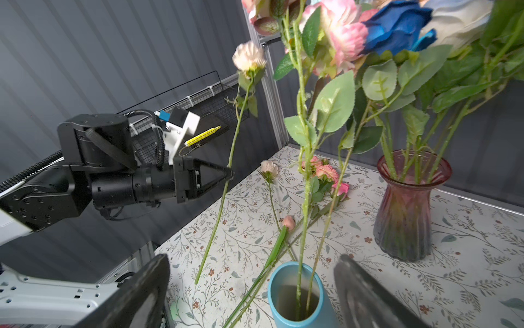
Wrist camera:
Listing them left to right as the camera sees them, which should I name first, the pale rose at x=248, y=57 or the dark blue rose at x=395, y=25?
The pale rose.
If the vase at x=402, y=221 had to be moved to sit on the centre marker, should it go left or right?
Left.
If the dark blue rose at x=395, y=25 and the vase swapped places, would the dark blue rose at x=395, y=25 end up closer to the camera than it is now?
No.
Which side of the pale rose at x=248, y=57, left or right as the camera sees it, would you poke so that it slides farther from the vase?
Right.
